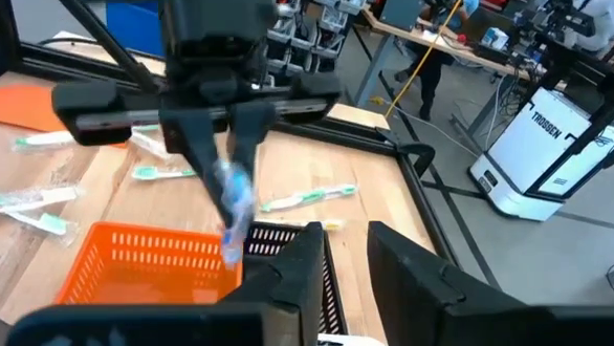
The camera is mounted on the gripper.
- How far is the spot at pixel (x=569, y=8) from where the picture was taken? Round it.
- About 7 feet.
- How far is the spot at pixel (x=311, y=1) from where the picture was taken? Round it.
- About 7 feet.
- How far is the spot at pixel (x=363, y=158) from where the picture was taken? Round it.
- About 2 feet.
